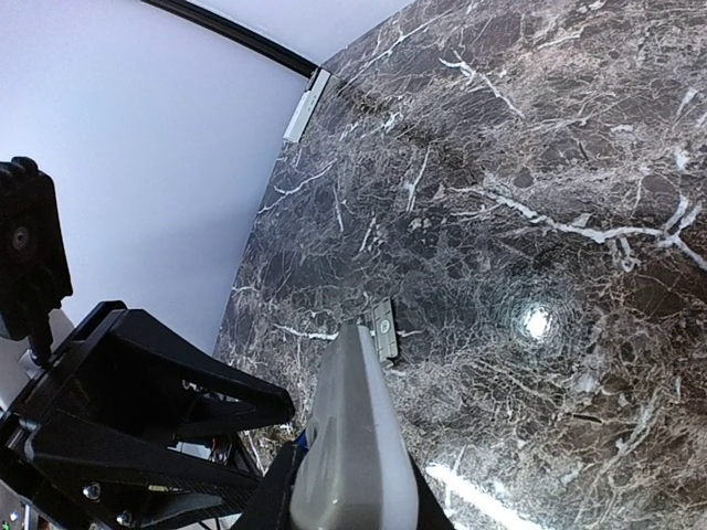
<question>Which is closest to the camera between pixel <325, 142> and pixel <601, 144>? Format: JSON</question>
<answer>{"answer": "pixel <601, 144>"}</answer>
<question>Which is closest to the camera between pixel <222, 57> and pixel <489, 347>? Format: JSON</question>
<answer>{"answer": "pixel <489, 347>"}</answer>
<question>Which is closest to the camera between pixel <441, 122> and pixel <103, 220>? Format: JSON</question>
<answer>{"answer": "pixel <441, 122>"}</answer>
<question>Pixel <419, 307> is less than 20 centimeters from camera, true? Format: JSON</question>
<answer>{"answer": false}</answer>
